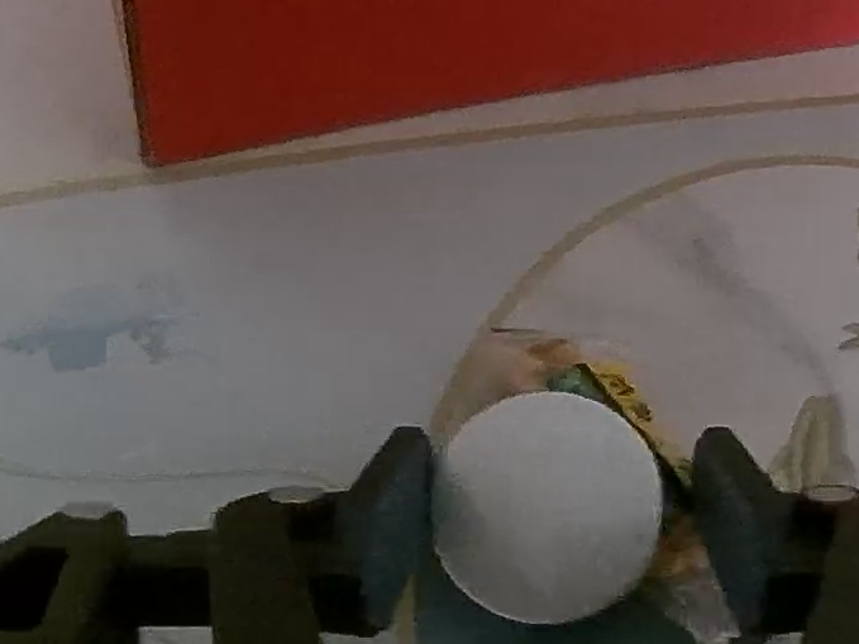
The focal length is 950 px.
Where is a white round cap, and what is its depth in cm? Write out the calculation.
Location: (547, 501)
Edges: (547, 392), (547, 623)
Span in pixels = 623 - 392 = 231 px
Physical span ≈ 3.6 cm
Distance = focal length · physical span / span in pixels = 950 · 3.6 / 231 = 14.8 cm
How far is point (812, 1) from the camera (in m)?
0.263
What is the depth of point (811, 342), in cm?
21.2
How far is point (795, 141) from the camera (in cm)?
25.7
